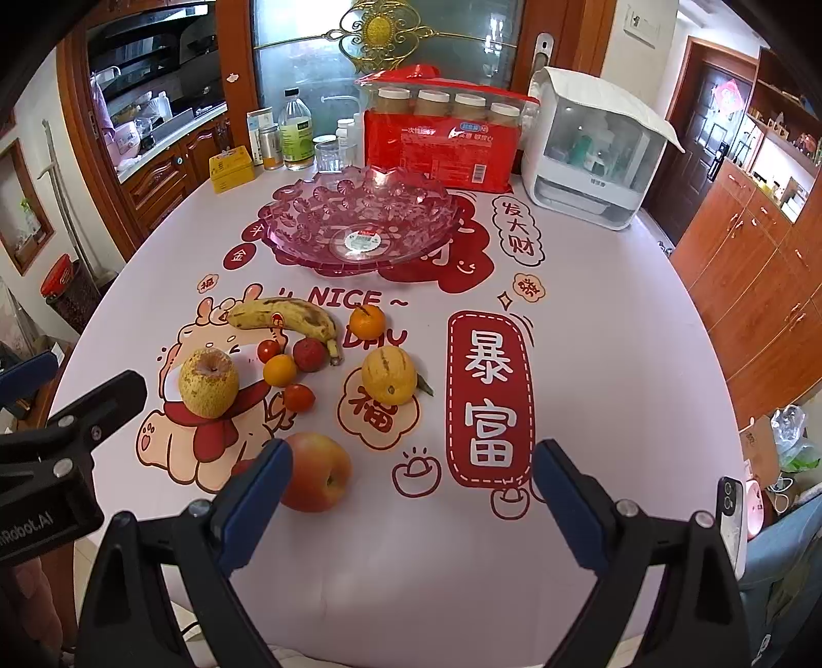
Along the camera's left-right direction, which way would the rough yellowish fruit at (209, 381) have to move to get farther from the yellow fruit at (389, 374): left or right?
left
Suppose the rough yellowish fruit at (209, 381) gets bumped rightward in the photo. Does that move it toward the centre?
yes
